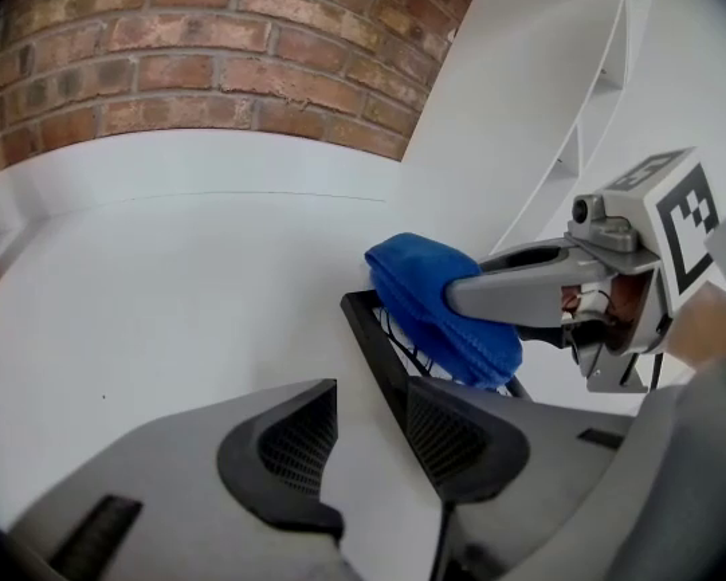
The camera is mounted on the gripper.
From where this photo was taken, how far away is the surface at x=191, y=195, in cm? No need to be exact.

Roughly 20 cm from the viewpoint.

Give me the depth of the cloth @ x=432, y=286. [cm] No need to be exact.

That's 13 cm.

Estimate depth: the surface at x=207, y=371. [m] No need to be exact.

0.09 m or so.

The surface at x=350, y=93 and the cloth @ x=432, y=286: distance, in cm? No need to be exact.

They're about 36 cm apart.

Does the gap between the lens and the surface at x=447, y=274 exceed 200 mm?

no

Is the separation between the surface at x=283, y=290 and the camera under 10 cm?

no

